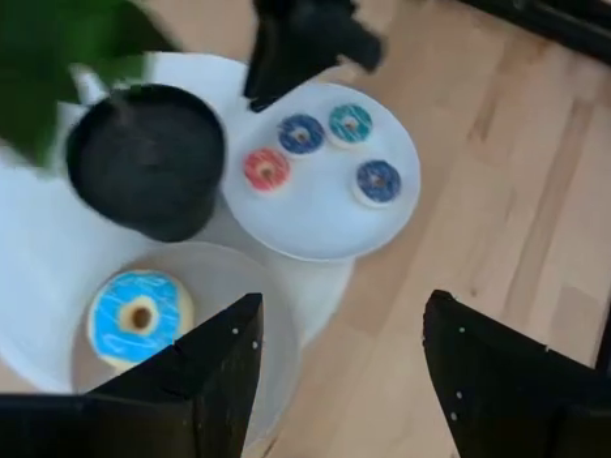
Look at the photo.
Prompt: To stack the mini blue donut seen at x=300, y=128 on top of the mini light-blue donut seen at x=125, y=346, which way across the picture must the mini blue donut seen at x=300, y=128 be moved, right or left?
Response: left

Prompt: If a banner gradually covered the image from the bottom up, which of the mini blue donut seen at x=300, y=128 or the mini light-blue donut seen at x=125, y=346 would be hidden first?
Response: the mini light-blue donut

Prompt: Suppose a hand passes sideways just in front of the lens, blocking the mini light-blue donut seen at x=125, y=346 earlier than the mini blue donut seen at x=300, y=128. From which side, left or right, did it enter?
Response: left

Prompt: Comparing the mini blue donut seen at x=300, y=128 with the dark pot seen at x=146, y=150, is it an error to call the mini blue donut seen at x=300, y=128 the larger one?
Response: yes

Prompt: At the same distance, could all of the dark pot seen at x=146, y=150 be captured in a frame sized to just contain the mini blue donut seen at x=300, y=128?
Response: no

